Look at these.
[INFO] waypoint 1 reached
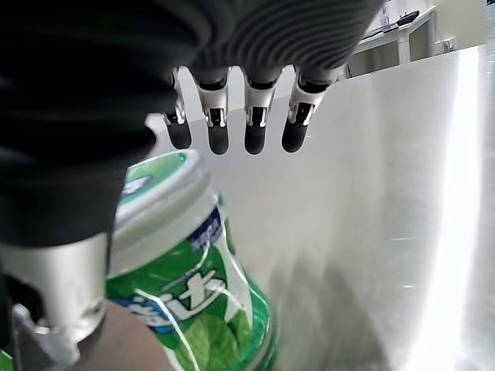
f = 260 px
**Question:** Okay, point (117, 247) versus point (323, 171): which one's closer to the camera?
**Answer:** That would be point (117, 247).

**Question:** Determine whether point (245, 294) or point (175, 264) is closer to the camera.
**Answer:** The closer one is point (175, 264).

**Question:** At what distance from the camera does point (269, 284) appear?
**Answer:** About 7.6 inches.

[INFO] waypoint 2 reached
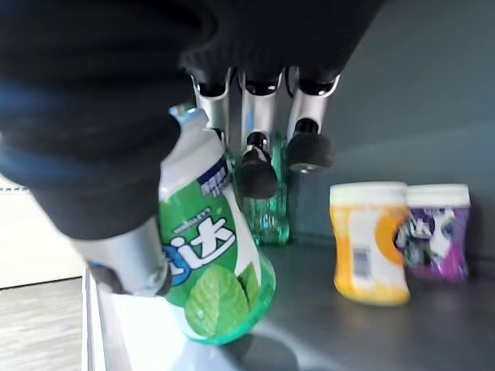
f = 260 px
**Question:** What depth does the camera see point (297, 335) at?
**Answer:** Close to 6.1 inches.

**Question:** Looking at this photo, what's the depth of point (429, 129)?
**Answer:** I'd estimate 12.5 inches.

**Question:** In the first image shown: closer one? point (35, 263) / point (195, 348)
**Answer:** Point (35, 263) is the nearer one.

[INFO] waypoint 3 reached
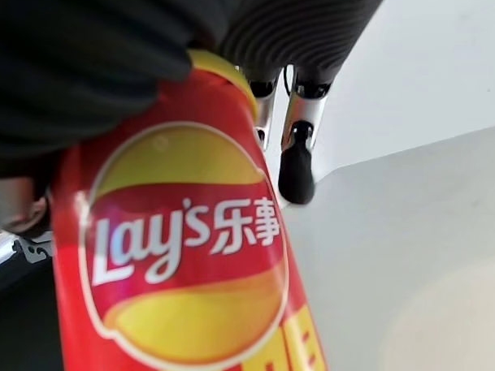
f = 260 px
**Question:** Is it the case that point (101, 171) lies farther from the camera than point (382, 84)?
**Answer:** No.

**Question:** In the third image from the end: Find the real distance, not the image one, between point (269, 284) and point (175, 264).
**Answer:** Straight line: 4.4 inches.

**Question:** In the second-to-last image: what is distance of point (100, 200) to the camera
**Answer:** It's roughly 2.4 inches from the lens.

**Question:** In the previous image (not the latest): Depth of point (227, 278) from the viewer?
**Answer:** Its depth is about 4.1 inches.

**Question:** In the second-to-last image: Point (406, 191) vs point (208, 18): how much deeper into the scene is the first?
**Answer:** By about 6.2 inches.

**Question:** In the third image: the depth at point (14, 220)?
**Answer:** Approximately 2.7 inches.

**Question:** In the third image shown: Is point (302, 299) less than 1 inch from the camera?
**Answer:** No.

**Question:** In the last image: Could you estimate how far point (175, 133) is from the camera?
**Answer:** It's about 2.5 inches away.

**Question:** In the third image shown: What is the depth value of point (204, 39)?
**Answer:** 2.5 inches or so.

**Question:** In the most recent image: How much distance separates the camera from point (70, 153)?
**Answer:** About 2.4 inches from the camera.

